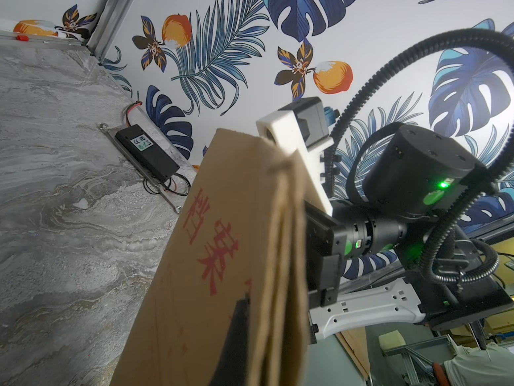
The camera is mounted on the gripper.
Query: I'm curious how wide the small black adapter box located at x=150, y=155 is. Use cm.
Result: My estimate is 6.2cm.
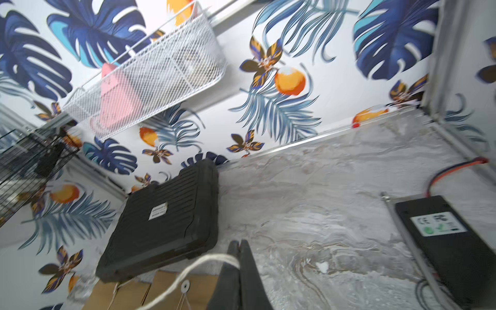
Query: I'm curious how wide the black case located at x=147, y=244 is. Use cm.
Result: My estimate is 37.1cm.
